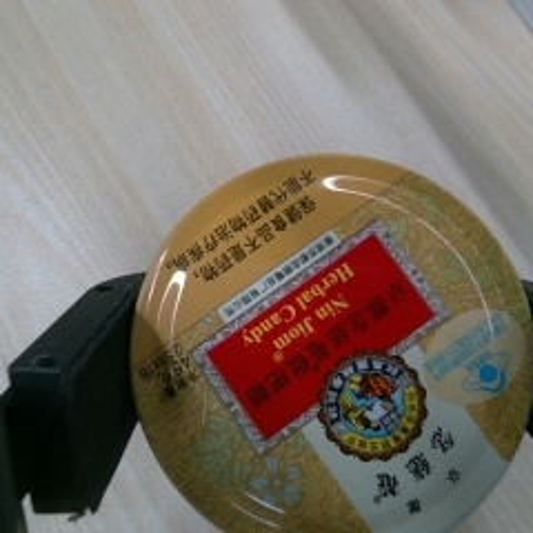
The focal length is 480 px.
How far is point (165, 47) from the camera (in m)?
0.149
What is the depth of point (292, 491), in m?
0.068
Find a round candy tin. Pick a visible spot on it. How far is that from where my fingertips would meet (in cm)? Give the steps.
Where the fingertips would meet: pixel (312, 294), depth ~ 11.2 cm
Round candy tin: pixel (332, 338), depth ~ 7.1 cm
Ahead = object depth - fingertip depth = 7.1 - 11.2 = -4.1 cm
Right of the fingertips ~ 0.0 cm
Down from the fingertips ~ 0.4 cm
Distance = sqrt(ahead**2 + right**2 + down**2) = sqrt((-4.1)**2 + 0.0**2 + 0.4**2) = 4.1 cm
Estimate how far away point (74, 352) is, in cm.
6.4
